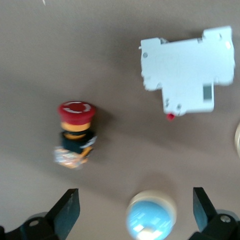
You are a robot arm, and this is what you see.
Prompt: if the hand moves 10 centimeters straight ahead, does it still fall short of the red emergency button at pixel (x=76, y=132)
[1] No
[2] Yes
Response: 1

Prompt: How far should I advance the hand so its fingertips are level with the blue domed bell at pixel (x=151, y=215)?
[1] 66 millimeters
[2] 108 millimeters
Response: 1

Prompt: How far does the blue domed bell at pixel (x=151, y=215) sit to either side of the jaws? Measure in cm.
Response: Right by 1.5 centimeters.

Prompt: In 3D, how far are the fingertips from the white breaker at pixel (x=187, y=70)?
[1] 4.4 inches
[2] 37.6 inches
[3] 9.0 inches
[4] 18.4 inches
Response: 1

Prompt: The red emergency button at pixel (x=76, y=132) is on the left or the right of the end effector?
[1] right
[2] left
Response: 2

